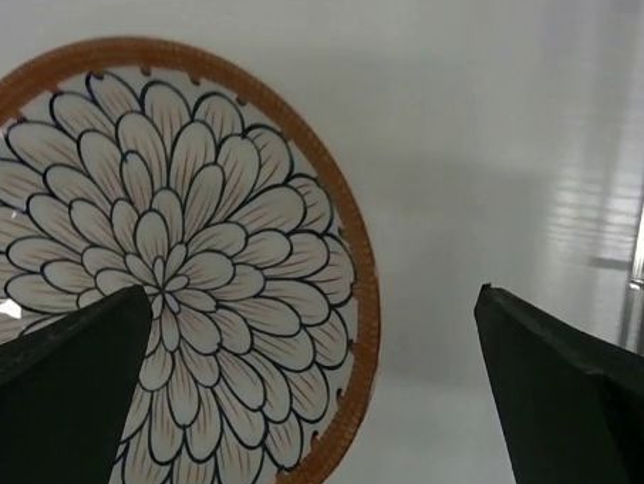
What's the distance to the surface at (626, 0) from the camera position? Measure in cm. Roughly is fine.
Approx. 19cm.
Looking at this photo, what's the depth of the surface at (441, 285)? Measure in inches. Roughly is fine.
Approx. 9in.
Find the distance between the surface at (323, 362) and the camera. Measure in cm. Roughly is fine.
Approx. 22cm.
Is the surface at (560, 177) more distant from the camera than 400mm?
No.
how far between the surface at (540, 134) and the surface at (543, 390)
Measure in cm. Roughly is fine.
Approx. 13cm.
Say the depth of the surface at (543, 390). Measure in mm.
Approx. 101mm.
